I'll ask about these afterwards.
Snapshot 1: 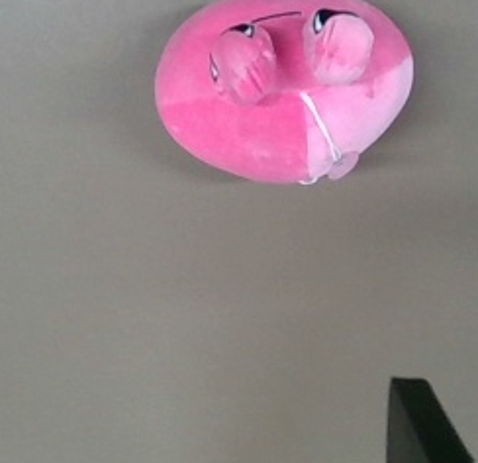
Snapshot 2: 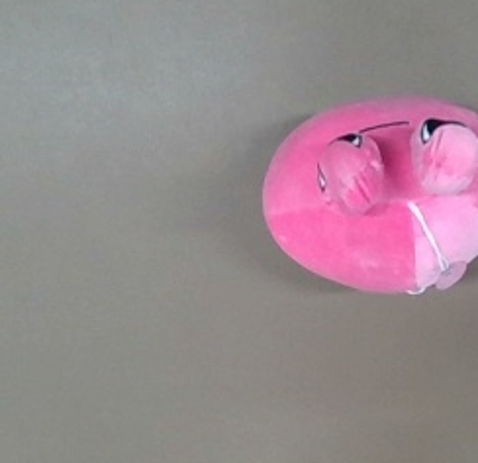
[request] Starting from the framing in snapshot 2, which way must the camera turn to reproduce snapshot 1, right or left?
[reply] right
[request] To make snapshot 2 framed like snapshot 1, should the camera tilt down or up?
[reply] down
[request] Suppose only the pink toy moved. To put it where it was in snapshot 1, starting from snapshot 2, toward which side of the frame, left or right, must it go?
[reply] left
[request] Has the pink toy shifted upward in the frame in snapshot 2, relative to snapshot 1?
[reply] no
